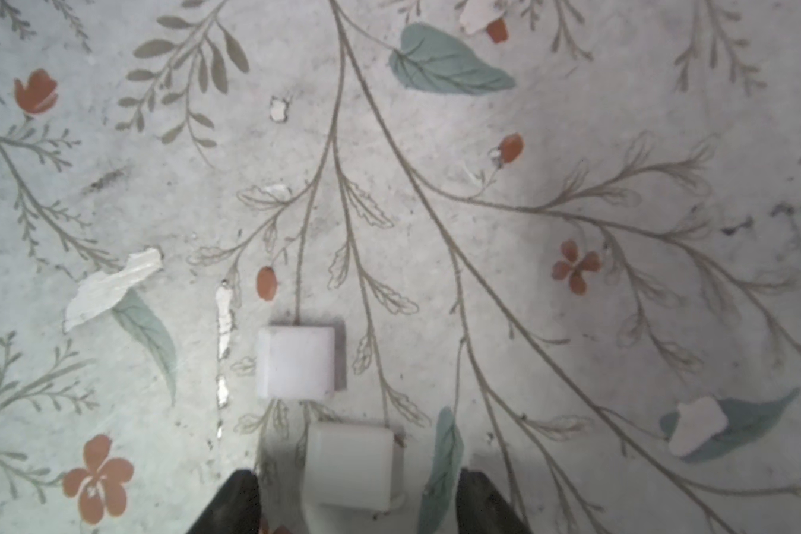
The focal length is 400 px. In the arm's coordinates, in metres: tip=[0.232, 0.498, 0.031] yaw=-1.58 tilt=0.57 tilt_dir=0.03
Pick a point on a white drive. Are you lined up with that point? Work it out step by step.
White drive: pixel (351, 463)
Where the gripper would land: (360, 488)
Offset right in the image ~ -0.003 m
Offset up in the image ~ 0.006 m
Image right, in the arm's axes = (cos(yaw), sin(yaw)) = (cos(-1.58), sin(-1.58)) = (-0.009, -1.000)
Image up, in the arm's axes = (-sin(yaw), cos(yaw)) = (1.000, -0.009)
Move = offset right * image right + offset up * image up = -0.003 * (-0.009, -1.000) + 0.006 * (1.000, -0.009) = (0.006, 0.003) m
New position = tip + move = (0.232, 0.498) + (0.006, 0.003) = (0.238, 0.501) m
Distance to move = sqrt(0.006**2 + 0.003**2) = 0.007 m
Lined up (within 0.02 m)? 0.007 < 0.02, so yes
